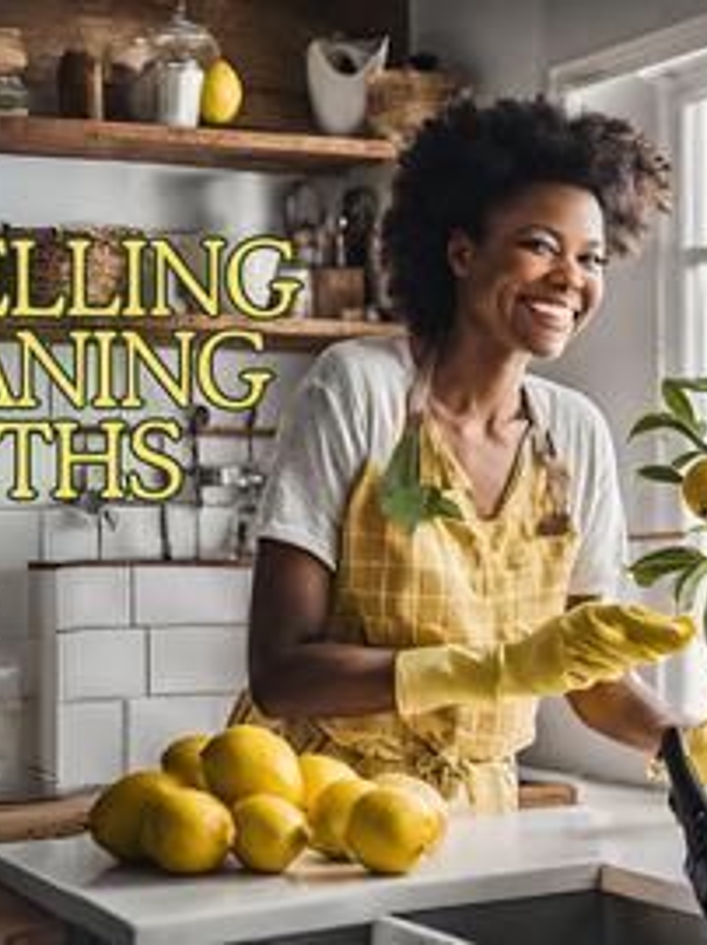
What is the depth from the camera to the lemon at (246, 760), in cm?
134.4
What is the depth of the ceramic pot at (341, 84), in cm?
331.2
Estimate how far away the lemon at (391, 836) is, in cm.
127.6
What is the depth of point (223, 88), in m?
3.191
